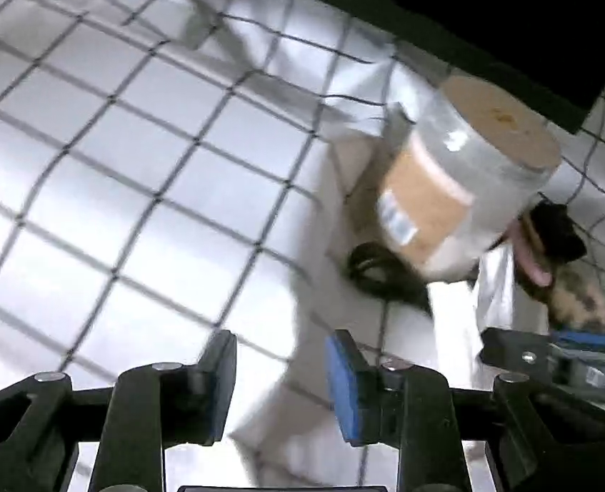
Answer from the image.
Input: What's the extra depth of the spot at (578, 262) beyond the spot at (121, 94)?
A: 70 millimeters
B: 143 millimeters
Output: B: 143 millimeters
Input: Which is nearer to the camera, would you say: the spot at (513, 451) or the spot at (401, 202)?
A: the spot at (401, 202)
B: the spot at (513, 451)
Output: B: the spot at (513, 451)
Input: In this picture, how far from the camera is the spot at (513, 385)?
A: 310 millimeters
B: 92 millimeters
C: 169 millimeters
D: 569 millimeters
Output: B: 92 millimeters
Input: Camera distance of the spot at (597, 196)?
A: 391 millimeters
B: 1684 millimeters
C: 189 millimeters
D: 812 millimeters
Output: A: 391 millimeters
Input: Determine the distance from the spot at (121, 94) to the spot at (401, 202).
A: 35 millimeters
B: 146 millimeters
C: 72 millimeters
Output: B: 146 millimeters
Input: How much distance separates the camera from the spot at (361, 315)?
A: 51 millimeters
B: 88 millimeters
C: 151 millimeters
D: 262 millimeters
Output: D: 262 millimeters
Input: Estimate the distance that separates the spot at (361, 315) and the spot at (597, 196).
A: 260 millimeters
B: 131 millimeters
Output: A: 260 millimeters
